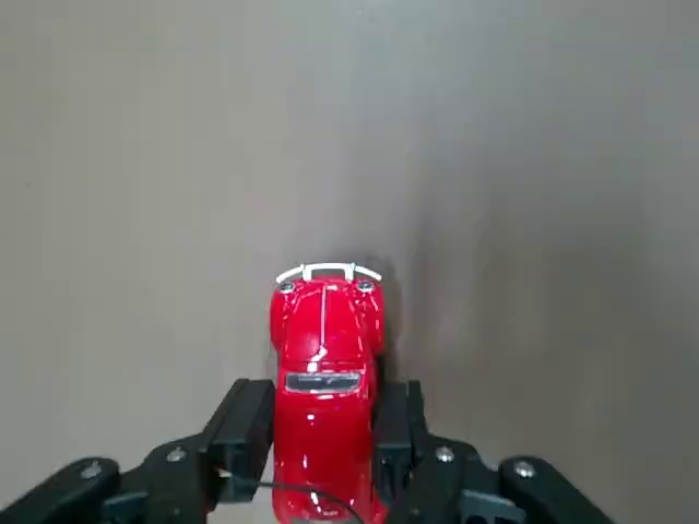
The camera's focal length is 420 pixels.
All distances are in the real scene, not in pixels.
What's the distance between the spot at pixel x=548, y=239 and the spot at pixel x=630, y=88? 2.7 inches
Does the spot at pixel x=187, y=226 lie farther from the camera than the spot at pixel x=549, y=324? Yes
Is the spot at pixel x=57, y=287 less than 4.3 inches from the camera? No
Would you say the spot at pixel x=498, y=159 lies more than 16 inches from where the camera is? No
